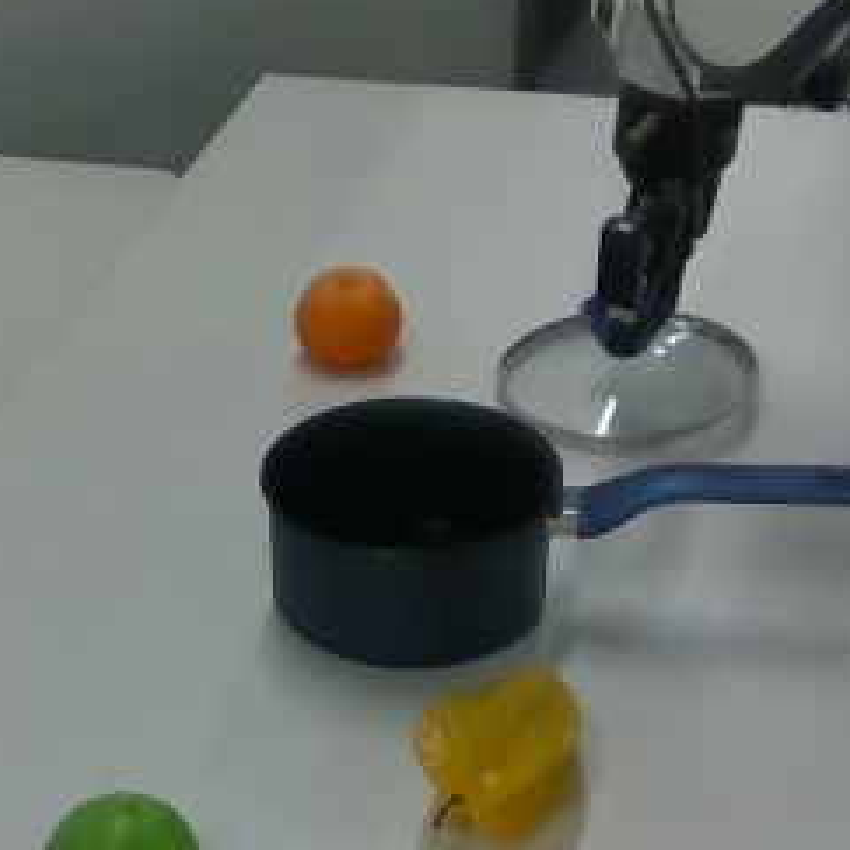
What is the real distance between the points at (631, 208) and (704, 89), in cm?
8.9
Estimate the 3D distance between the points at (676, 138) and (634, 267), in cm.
8.0
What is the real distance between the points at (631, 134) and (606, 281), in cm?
9.0
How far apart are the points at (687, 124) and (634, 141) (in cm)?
3.5
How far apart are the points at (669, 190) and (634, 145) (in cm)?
3.6
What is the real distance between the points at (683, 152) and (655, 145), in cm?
1.7
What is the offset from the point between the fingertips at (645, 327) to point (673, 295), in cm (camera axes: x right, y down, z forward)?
2.0, -2.2, 0.7
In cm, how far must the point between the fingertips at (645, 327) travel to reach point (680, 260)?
4.8
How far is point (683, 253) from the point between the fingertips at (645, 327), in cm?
5.2
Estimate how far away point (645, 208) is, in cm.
130.7
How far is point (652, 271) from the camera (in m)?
1.33
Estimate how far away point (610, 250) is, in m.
1.30
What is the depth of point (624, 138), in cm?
129.9
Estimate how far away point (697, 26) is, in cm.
111.5
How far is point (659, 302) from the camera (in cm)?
141.5
